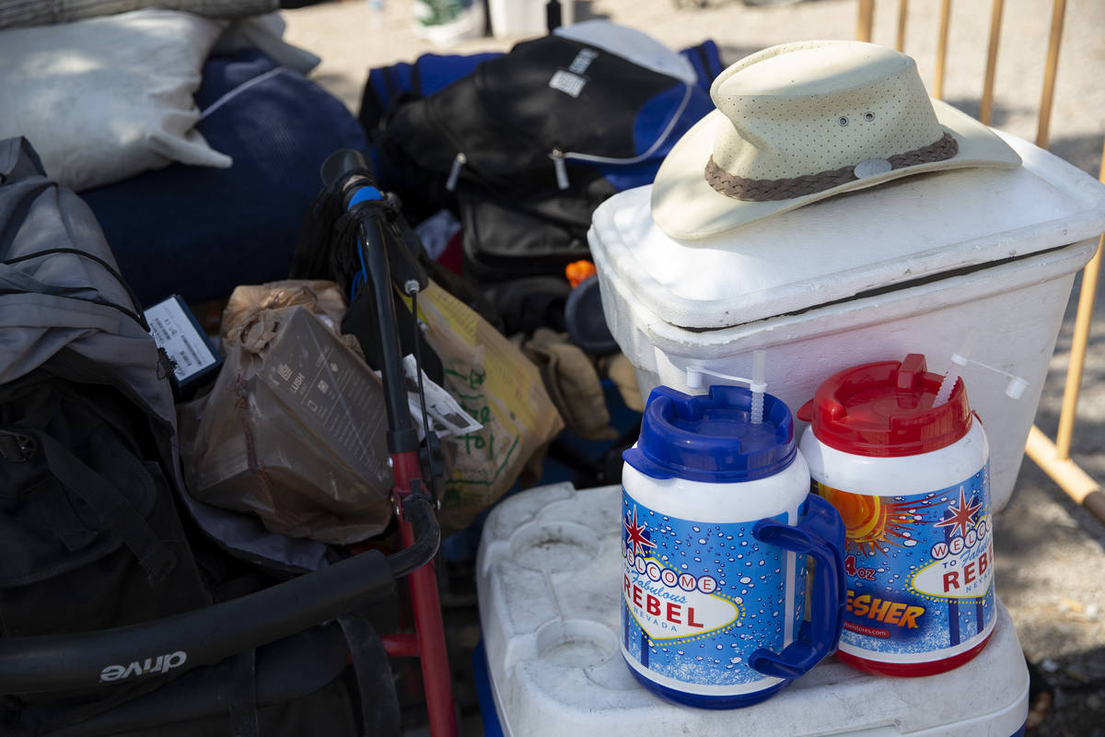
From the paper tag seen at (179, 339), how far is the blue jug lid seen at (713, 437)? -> around 0.67 m
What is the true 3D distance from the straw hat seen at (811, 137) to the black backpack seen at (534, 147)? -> around 0.70 m
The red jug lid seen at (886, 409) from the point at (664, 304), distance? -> around 0.21 m
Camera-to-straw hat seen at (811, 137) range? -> around 1.44 m
